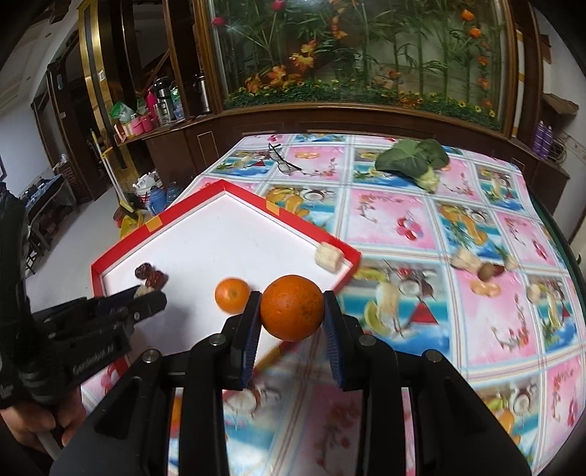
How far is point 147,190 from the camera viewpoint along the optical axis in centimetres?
143.5

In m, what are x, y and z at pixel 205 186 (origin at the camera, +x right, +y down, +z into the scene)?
(-0.156, -0.102, 0.386)

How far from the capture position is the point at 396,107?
89.0 cm

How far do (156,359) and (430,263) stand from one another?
10.26 inches

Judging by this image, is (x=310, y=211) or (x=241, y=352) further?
(x=310, y=211)

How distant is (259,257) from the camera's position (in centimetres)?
24.8

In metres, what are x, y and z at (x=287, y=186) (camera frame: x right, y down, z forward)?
(-0.004, -0.092, 0.365)

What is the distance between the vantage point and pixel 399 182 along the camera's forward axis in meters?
0.347

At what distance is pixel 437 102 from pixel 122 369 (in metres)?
1.409

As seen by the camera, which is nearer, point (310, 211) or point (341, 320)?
point (341, 320)

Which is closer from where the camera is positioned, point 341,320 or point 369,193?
point 341,320

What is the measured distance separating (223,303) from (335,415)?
132mm

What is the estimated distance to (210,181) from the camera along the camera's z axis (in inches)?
15.52

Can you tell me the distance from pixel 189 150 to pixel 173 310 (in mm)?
1281

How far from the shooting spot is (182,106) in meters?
1.134

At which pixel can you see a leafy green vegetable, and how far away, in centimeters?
(414, 161), 31.5 centimeters

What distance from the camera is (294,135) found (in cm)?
49.7

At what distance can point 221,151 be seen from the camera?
1294mm
